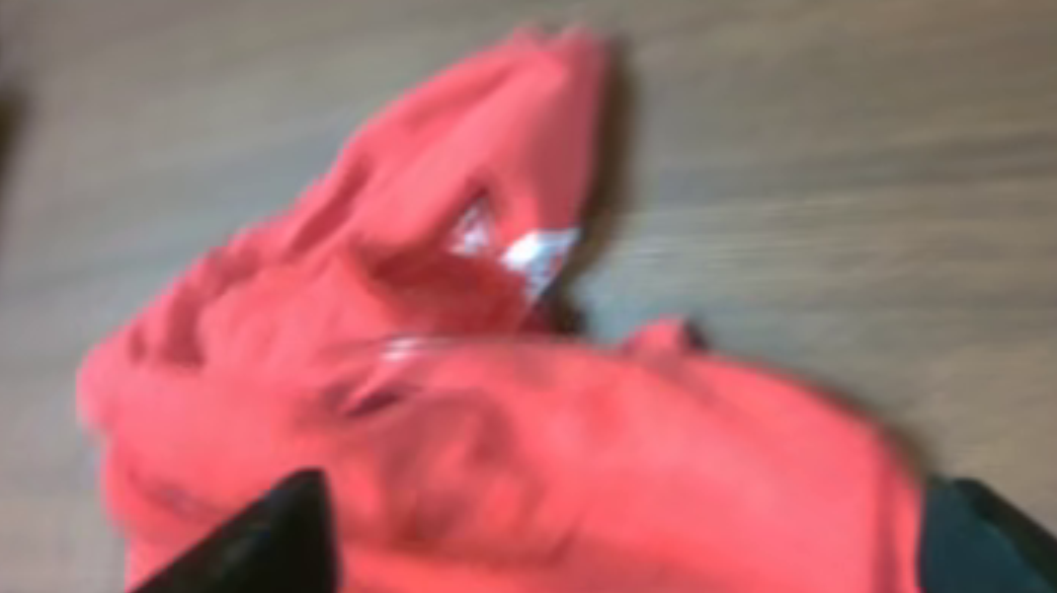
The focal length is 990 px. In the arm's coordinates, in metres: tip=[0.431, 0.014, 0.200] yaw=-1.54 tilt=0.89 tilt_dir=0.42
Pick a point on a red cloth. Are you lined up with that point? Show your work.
Red cloth: pixel (630, 521)
Where the gripper would land if it went straight down: (975, 537)
Gap right in the image ≈ -0.095 m
Gap up in the image ≈ 0.004 m
Image right, in the arm's axes = (cos(yaw), sin(yaw)) = (cos(-1.54), sin(-1.54)) = (0.031, -1.000)
Image up, in the arm's axes = (-sin(yaw), cos(yaw)) = (1.000, 0.031)
Move = gap right * image right + gap up * image up = -0.095 * (0.031, -1.000) + 0.004 * (1.000, 0.031) = (0.001, 0.095) m
New position = tip + move = (0.431, 0.014) + (0.001, 0.095) = (0.432, 0.109) m
Distance to move = sqrt(0.001^2 + 0.095^2) = 0.095 m
Lined up (within 0.02 m)? 0.095 >= 0.02, so no
